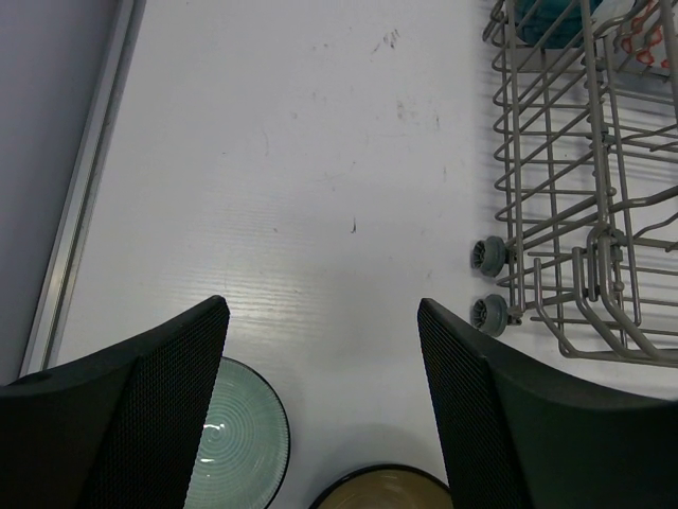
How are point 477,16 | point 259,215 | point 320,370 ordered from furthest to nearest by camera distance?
point 477,16
point 259,215
point 320,370

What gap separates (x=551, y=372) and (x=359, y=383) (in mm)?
269

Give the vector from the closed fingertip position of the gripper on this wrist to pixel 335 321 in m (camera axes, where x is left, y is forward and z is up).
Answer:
(-0.004, 0.200, -0.036)

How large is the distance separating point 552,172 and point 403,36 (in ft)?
0.685

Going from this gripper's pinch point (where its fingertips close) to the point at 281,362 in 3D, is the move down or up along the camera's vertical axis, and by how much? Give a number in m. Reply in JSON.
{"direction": "down", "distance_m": 0.067}

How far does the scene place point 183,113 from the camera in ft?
1.244

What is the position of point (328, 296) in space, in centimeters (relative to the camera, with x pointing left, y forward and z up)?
(0.7, 35.4, -3.3)

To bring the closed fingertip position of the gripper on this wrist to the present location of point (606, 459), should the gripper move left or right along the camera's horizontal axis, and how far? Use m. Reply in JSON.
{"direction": "right", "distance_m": 0.039}

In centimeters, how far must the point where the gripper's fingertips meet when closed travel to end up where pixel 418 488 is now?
19.2

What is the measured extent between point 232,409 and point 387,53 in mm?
369

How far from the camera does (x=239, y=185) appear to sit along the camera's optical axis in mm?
369

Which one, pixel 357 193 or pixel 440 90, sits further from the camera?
pixel 440 90

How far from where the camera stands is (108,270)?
33.4 centimetres

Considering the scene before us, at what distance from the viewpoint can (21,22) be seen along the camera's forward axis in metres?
0.302

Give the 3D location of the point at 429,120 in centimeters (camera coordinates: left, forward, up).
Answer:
(-9.2, 41.4, 13.7)

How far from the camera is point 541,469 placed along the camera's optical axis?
6.2 cm

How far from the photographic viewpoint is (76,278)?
0.330 meters

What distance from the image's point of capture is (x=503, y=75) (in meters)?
0.416

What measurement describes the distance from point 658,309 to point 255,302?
14.95 inches

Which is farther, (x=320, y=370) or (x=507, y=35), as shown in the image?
(x=507, y=35)

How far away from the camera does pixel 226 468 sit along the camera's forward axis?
11.20 inches

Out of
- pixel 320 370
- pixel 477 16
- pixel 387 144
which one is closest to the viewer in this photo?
pixel 320 370

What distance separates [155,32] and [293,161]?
0.618 ft

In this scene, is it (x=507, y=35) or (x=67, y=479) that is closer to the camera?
(x=67, y=479)

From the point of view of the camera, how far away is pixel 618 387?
36.8 centimetres

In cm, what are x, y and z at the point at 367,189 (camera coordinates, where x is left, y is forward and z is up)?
(-2.7, 38.5, 6.3)

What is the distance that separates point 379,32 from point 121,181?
0.298m
